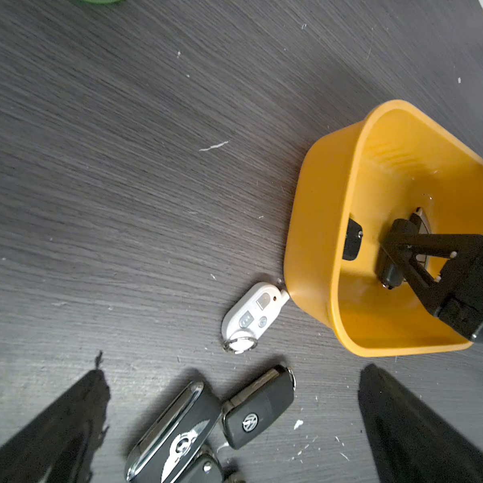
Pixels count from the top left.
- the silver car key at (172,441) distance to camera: 6.7 inches
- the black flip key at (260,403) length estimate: 2.6 inches
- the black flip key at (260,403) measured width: 1.3 inches
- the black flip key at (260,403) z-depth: 8.0 inches
